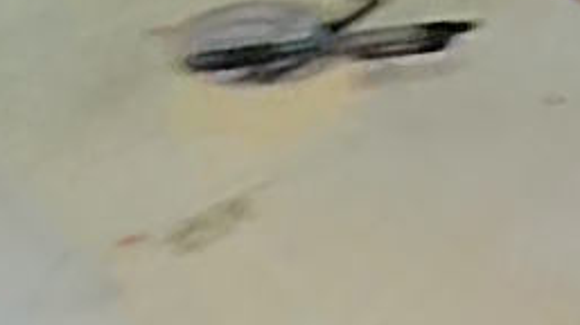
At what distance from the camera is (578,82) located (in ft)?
2.230

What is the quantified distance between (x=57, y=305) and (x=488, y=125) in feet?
0.739

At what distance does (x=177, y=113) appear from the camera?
0.626 metres

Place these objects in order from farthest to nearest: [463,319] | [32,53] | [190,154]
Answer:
[32,53] > [190,154] > [463,319]

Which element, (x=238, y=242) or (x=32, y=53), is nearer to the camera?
(x=238, y=242)

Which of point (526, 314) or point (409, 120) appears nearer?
point (526, 314)

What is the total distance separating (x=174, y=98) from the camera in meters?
0.635

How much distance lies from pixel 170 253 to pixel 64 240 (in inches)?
1.71

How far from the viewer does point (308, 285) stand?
1.802 feet

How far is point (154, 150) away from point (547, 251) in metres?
0.179

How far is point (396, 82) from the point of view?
0.640 meters

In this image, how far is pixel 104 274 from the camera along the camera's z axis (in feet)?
1.815

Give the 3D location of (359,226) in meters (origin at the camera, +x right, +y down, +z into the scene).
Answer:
(0.029, 0.027, 0.578)

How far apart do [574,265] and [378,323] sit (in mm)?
98

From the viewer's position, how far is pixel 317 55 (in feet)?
2.133

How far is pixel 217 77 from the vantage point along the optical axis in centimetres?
63.6

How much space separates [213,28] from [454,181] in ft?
0.544

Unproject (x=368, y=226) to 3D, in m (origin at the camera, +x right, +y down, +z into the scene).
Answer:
(0.033, 0.027, 0.579)

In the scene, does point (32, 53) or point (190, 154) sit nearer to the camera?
point (190, 154)

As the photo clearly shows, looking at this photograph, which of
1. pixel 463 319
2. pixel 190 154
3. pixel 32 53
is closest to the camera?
pixel 463 319

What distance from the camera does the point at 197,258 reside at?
1.842ft

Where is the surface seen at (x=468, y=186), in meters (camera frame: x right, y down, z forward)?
(0.079, 0.010, 0.608)

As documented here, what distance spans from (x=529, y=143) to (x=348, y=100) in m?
0.090
